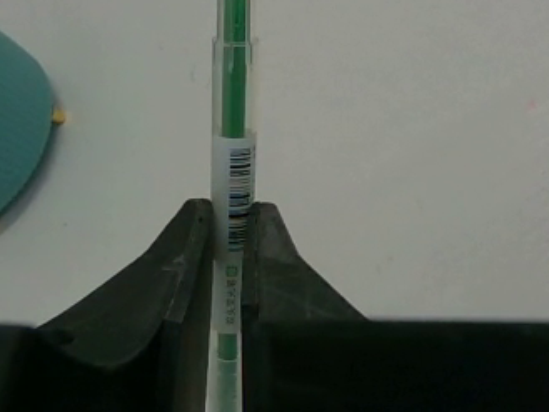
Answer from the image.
Q1. How far away does pixel 518,332 sit from the point where this was shot? Tell me briefly.
A1. Somewhere near 36 mm.

Q2. Please report the distance between the lens and pixel 114,297. Answer in a sentence.
A2. The depth is 91 mm.

Q3. Taking depth into account, what's the distance between pixel 464,9 and pixel 438,386? Answer in a sentence.
A3. It's about 343 mm.

Q4. Pixel 464,9 — depth? Answer in a sentence.
A4. I'd say 344 mm.

